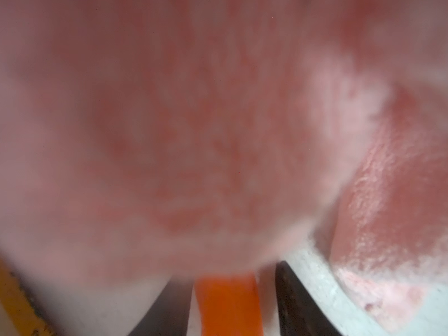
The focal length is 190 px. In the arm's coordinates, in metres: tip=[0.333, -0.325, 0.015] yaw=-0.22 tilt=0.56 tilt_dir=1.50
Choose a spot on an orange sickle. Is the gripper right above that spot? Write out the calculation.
Orange sickle: pixel (228, 305)
Where the gripper would land: (231, 271)
Error right in the image ≈ 0.000 m
Error up in the image ≈ -0.009 m
Image right, in the arm's axes = (cos(yaw), sin(yaw)) = (cos(-0.22), sin(-0.22)) = (0.976, -0.218)
Image up, in the arm's axes = (-sin(yaw), cos(yaw)) = (0.218, 0.976)
Move = error right × image right + error up × image up = 0.000 × (0.976, -0.218) + (-0.009) × (0.218, 0.976) = (-0.002, -0.009) m
New position = tip + move = (0.333, -0.325) + (-0.002, -0.009) = (0.331, -0.334) m
Length of the move = √((-0.002)² + (-0.009)²) = 0.009 m
Lined up (within 0.02 m)? 0.009 < 0.02, so yes
